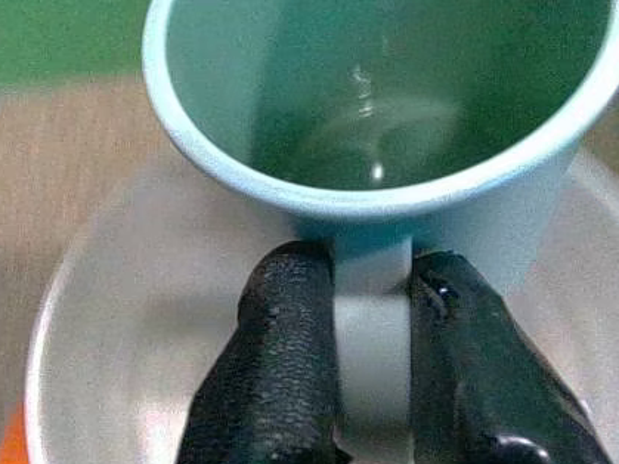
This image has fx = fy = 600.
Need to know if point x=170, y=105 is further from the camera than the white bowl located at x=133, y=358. Nope
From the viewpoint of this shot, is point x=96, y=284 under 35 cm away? Yep
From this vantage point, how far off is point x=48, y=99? 32.9 cm
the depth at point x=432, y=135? 15.4 cm
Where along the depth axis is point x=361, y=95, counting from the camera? 15.6 cm
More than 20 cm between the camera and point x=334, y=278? Nope
